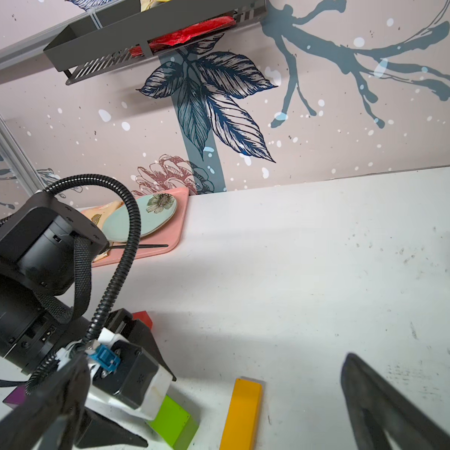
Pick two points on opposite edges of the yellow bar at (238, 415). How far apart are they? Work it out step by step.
True size ≈ 3.1 cm
Opposite edges: (227, 413), (257, 420)
Size in pixels = √((257 - 227)² + (420 - 413)²) = 31 px
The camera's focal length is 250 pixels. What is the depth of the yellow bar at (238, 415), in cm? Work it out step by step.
Distance from the camera = focal length × true size / size in pixels = 250 × 3.1 / 31 = 25.0 cm
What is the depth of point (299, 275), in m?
0.399
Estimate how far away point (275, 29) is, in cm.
50.3
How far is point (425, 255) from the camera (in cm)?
37.1
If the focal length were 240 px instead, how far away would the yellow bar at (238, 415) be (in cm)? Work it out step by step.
Distance from the camera = focal length × true size / size in pixels = 240 × 3.1 / 31 = 24.0 cm
